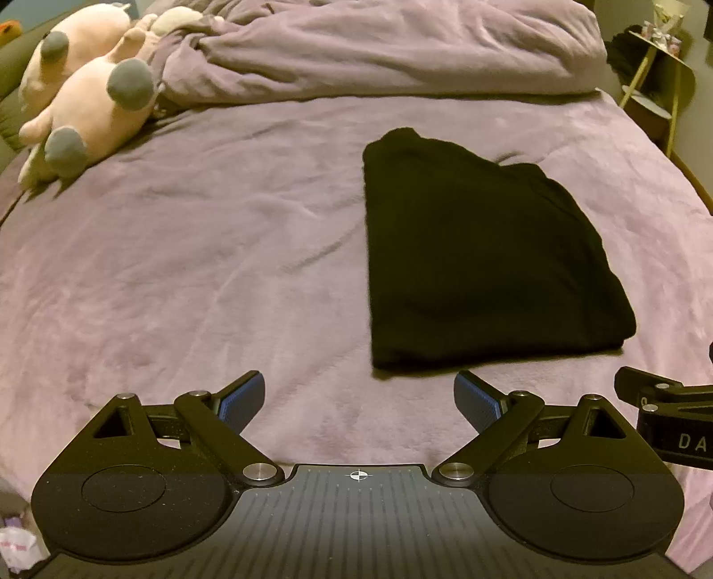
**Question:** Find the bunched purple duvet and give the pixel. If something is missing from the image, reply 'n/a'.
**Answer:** x=379, y=49

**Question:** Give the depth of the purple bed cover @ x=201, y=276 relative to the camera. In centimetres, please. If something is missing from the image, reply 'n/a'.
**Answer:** 30.4 cm

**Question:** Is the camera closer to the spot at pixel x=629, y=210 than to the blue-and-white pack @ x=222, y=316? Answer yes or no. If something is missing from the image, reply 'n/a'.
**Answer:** n/a

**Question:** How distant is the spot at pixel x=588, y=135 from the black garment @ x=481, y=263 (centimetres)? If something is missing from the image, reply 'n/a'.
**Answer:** 40.9 cm

